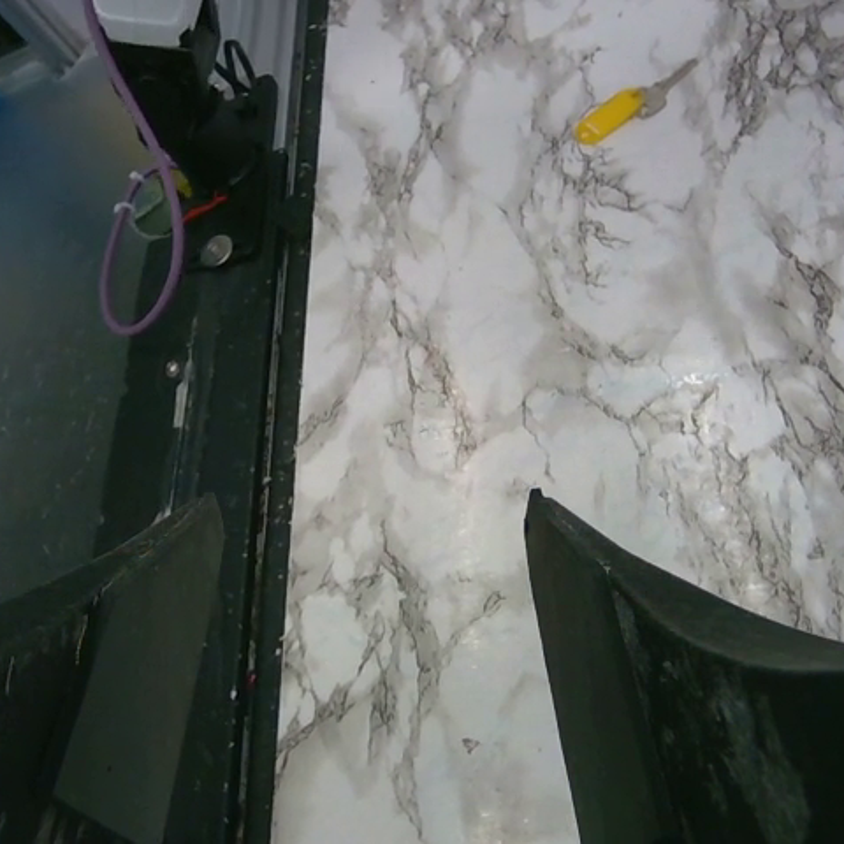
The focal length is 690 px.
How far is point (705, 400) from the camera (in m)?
0.35
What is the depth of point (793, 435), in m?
0.33
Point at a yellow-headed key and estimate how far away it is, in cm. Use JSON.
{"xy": [619, 109], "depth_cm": 44.7}
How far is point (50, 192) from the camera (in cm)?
67.3
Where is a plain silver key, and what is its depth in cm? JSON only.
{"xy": [654, 95], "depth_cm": 44.3}
